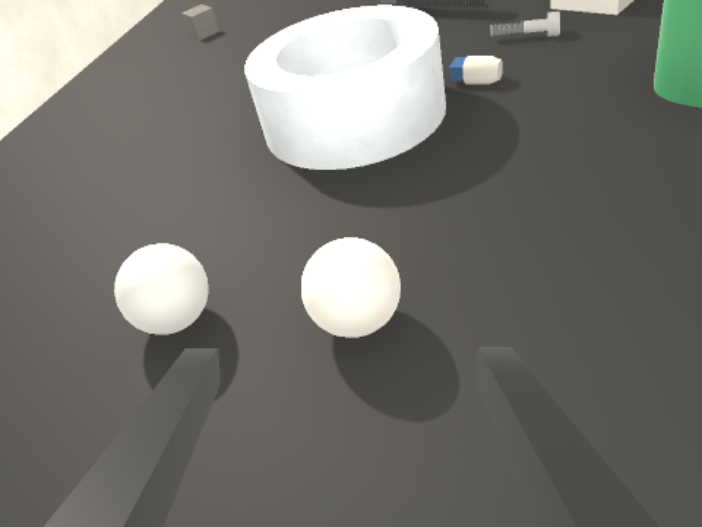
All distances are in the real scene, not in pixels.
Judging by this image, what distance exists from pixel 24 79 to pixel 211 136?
0.458 meters

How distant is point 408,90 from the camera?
343mm

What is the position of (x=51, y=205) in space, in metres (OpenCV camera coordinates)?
(-0.187, -0.036, 0.394)

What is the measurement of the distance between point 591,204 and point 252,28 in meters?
0.377

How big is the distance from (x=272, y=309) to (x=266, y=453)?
0.074 metres

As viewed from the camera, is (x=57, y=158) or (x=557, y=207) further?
(x=57, y=158)

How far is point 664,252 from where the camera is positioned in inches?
10.49

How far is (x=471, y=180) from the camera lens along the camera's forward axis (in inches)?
12.96

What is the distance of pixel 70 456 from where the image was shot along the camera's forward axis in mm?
244

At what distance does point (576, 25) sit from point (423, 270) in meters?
0.257

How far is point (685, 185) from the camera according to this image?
0.296 m

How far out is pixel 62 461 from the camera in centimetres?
24.2

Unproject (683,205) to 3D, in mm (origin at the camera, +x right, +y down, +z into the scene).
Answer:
(146, -25, 285)

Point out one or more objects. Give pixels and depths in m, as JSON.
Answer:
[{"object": "ball", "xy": [350, 287], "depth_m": 0.236}, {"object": "plug", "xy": [476, 69], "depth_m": 0.394}, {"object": "bolt", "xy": [531, 27], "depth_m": 0.433}, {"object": "cube", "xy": [201, 22], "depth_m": 0.560}]

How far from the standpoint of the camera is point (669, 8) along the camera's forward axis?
326 millimetres

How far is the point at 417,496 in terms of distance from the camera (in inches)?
8.10

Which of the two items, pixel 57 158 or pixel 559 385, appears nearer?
pixel 559 385
